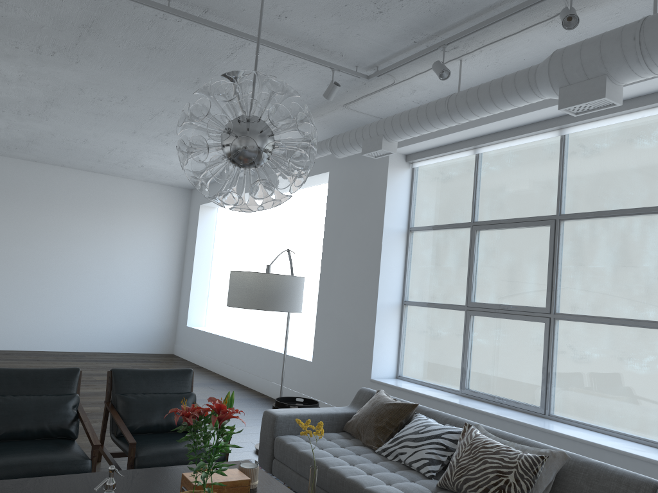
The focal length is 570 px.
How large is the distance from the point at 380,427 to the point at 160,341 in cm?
796

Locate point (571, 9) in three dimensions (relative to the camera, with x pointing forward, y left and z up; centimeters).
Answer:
(303, -129, 126)

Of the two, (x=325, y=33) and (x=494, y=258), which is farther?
(x=494, y=258)

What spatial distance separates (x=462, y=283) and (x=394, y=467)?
12.3 meters

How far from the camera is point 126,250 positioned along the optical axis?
34.8ft

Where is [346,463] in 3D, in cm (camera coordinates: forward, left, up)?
(338, -10, -129)

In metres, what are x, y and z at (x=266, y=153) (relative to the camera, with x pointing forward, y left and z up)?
(2.04, 0.22, 0.33)

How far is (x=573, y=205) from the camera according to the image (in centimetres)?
1715

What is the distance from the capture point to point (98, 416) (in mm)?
5576

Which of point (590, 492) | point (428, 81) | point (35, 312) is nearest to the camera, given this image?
point (590, 492)

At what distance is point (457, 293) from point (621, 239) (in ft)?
19.6

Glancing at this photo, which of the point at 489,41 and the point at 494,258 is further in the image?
the point at 494,258

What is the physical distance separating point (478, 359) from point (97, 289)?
9915mm

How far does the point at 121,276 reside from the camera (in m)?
10.5

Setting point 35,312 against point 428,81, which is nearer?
point 428,81

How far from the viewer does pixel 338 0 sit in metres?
3.59

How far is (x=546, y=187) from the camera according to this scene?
17.6 m

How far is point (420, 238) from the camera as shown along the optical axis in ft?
48.1

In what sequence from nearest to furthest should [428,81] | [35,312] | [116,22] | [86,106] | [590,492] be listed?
1. [590,492]
2. [116,22]
3. [428,81]
4. [86,106]
5. [35,312]

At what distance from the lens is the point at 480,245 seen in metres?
15.7

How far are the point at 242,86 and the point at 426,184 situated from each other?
45.9 feet

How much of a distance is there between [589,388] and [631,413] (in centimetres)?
158

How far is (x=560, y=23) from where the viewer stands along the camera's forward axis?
362 centimetres
